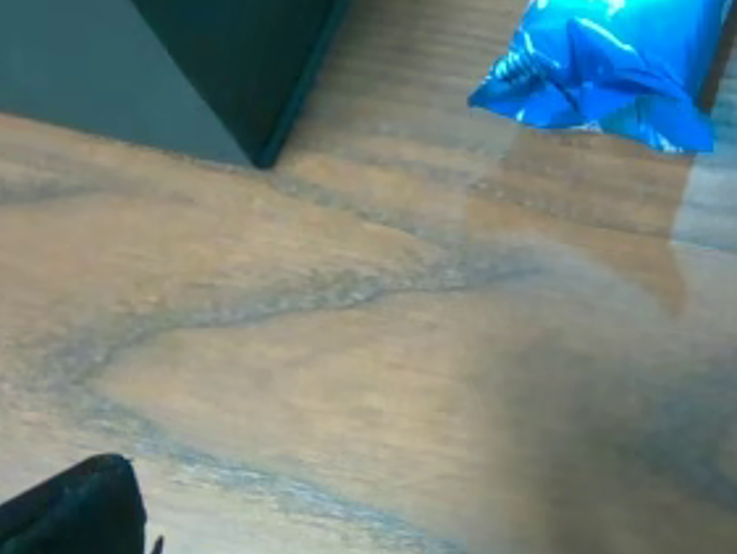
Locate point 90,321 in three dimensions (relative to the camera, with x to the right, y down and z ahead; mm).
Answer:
(-63, 10, 217)

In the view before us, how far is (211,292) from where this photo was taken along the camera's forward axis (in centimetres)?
21.2

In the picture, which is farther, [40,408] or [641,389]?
[40,408]

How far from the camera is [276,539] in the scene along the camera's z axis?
0.187 meters

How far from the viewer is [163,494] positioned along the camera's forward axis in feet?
0.645

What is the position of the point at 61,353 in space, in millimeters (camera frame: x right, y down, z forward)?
(-68, 17, 215)

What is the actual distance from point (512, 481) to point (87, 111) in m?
0.137

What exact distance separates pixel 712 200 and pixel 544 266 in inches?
1.69

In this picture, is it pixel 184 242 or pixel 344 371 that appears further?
pixel 184 242

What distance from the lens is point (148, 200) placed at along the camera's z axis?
226mm

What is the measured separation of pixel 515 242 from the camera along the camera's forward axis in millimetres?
198

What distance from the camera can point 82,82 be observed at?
0.690 ft

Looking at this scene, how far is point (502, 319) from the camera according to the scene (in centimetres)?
19.2

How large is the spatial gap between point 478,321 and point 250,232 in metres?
0.061

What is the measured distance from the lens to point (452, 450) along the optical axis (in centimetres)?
18.4

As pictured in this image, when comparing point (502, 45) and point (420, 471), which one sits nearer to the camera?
point (420, 471)

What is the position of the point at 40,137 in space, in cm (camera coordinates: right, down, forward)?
(-8.3, -3.7, 24.1)

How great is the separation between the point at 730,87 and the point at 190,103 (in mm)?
129

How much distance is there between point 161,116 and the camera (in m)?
0.212

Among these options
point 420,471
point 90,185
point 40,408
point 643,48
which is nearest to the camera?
point 643,48

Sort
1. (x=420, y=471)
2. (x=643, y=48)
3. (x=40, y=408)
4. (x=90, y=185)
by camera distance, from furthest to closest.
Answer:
(x=90, y=185)
(x=40, y=408)
(x=420, y=471)
(x=643, y=48)

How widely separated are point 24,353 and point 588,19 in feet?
0.490

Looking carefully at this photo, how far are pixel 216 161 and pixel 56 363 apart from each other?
0.059 meters
